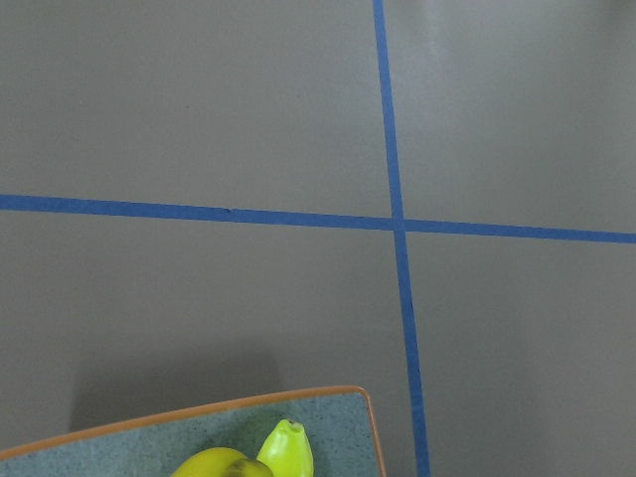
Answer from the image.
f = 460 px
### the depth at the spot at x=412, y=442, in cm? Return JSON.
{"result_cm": 32.4}

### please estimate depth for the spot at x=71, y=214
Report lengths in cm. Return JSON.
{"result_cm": 29.5}

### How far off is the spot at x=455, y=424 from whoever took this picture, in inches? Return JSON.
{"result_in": 13.3}

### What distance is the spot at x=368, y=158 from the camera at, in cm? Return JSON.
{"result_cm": 37.6}

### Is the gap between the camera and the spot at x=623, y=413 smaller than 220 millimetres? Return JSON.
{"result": false}

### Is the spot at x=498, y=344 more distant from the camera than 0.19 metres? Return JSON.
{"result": true}

